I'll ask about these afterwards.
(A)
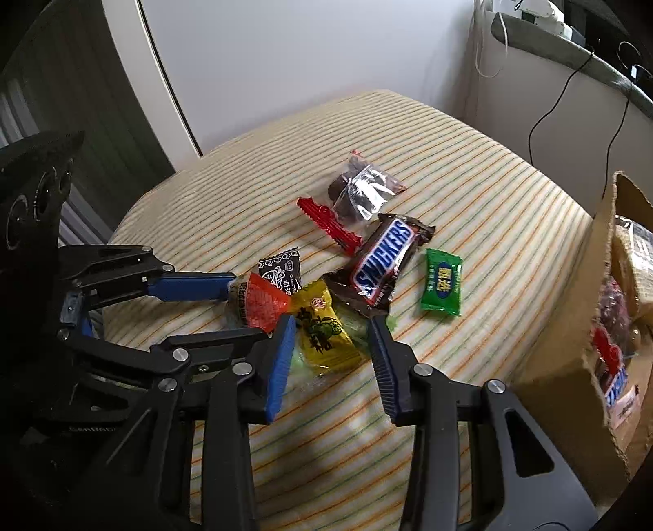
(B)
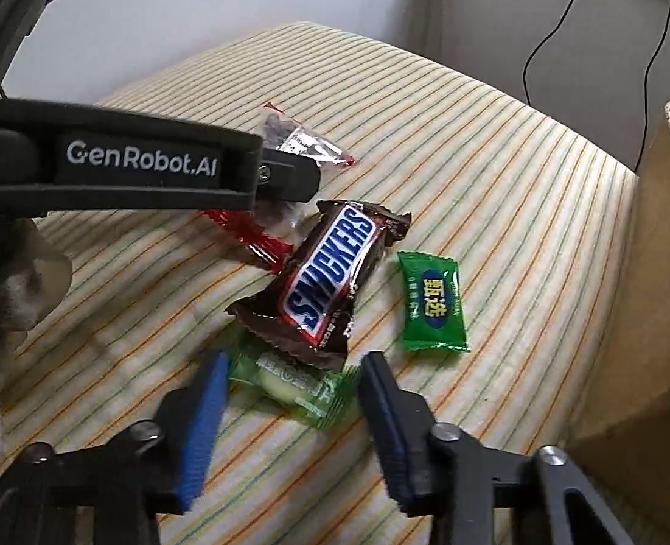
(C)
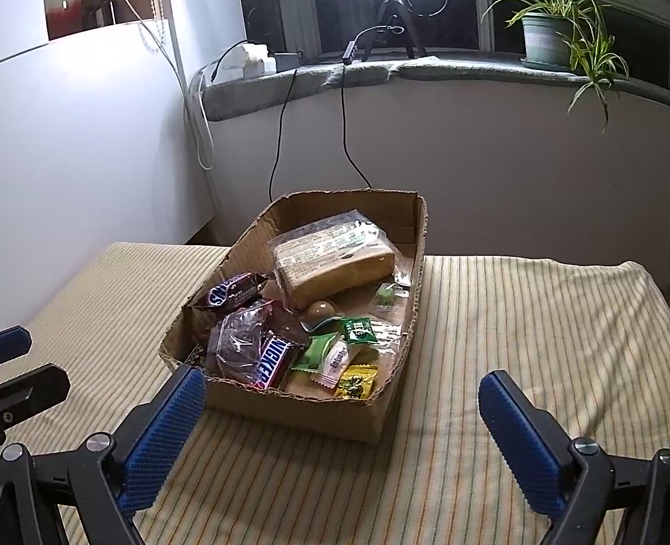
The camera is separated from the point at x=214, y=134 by 68.8 cm.
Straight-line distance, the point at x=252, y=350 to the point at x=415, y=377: 12.2 cm.
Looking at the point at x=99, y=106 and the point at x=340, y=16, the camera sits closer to the point at x=99, y=106.
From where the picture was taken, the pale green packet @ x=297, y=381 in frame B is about 11.4 cm away.
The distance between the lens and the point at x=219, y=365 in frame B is 10.6 cm.
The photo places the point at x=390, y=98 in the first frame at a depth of 29.7 cm.
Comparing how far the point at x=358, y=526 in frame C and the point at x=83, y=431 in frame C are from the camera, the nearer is the point at x=358, y=526 in frame C.
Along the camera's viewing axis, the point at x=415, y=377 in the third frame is 24.9 cm out.
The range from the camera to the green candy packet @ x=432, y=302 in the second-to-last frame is 13.5 cm.
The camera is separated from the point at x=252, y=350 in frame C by 23.2 cm.
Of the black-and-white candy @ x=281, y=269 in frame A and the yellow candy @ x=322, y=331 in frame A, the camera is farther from the black-and-white candy.
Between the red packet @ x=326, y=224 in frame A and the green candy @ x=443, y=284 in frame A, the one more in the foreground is the green candy.
